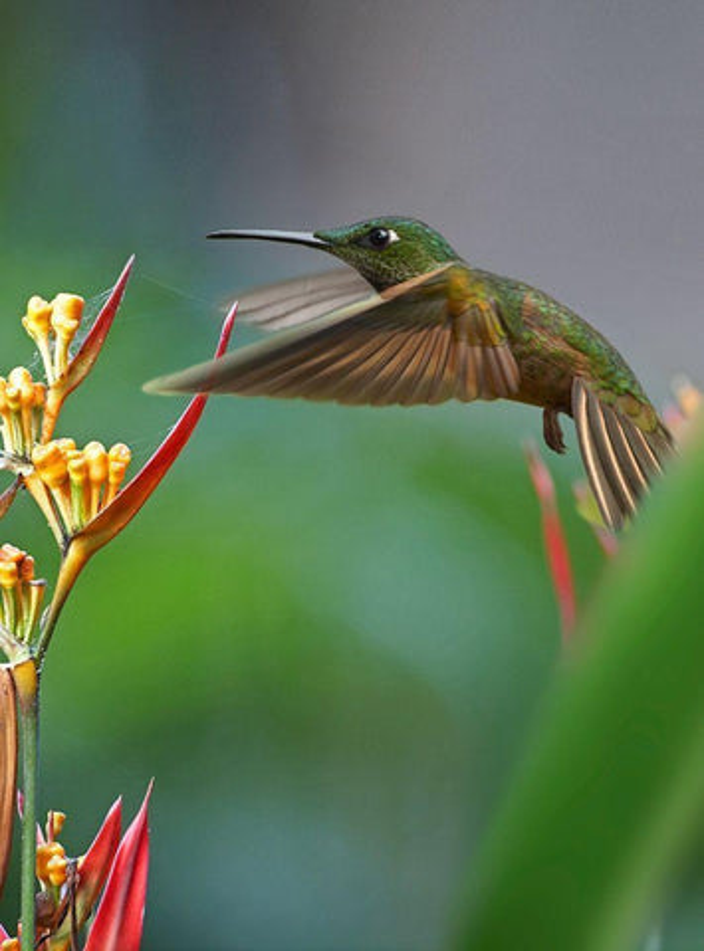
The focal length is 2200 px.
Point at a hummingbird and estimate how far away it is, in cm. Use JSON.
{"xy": [441, 347], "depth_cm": 44.6}
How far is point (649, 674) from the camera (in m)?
0.26
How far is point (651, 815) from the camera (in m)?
0.27
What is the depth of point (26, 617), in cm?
35.2
